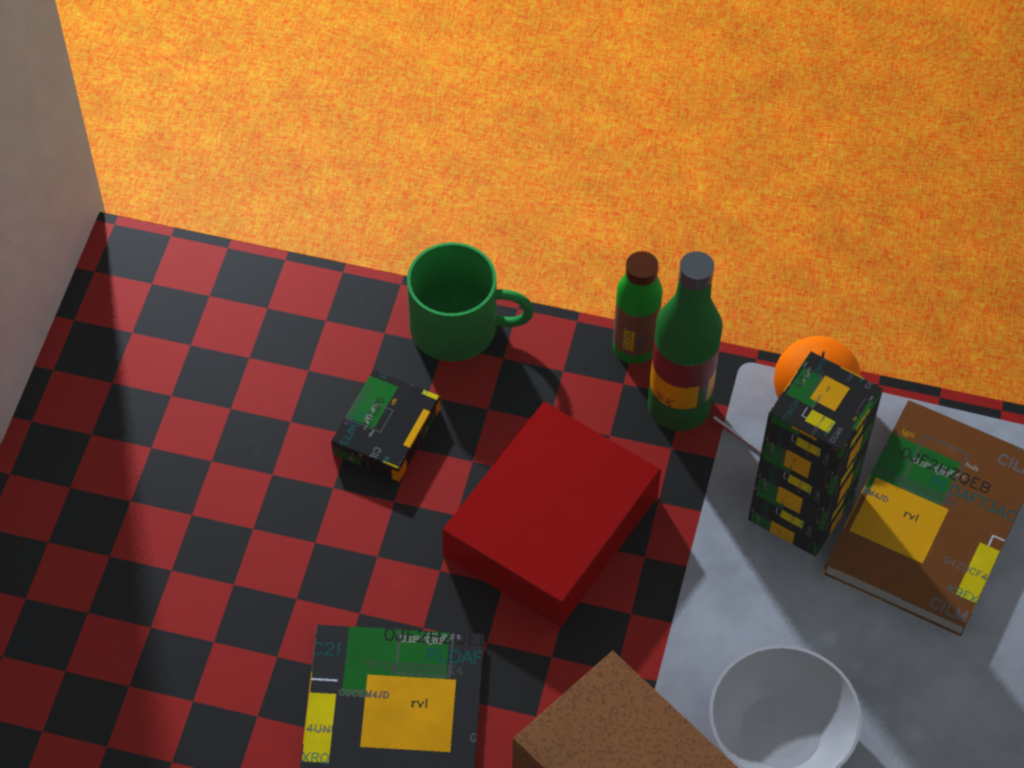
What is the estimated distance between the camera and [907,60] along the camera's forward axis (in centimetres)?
333.8

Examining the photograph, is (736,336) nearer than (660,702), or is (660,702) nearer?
(660,702)

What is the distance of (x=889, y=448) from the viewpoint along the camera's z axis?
2.17 m

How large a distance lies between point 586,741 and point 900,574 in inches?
13.80

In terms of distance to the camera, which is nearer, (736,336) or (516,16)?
(736,336)

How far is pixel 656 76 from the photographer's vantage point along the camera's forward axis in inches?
130.67

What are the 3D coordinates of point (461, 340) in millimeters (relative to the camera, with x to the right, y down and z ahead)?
(-48, -41, 2216)

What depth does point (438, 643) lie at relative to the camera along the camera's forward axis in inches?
81.63

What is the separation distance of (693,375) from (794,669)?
0.28 meters

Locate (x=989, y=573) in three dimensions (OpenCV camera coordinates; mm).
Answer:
(432, 171, 2105)

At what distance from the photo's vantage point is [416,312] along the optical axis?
2201mm

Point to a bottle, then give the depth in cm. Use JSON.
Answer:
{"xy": [686, 349], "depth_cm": 208.6}

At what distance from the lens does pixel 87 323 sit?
2265 mm

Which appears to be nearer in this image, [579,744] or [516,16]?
[579,744]

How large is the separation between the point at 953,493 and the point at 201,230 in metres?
1.35

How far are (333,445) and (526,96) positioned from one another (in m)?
1.23

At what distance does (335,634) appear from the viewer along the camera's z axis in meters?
2.08

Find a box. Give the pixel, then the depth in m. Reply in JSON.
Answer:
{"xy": [386, 425], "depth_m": 2.176}

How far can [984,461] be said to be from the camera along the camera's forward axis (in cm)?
216.7
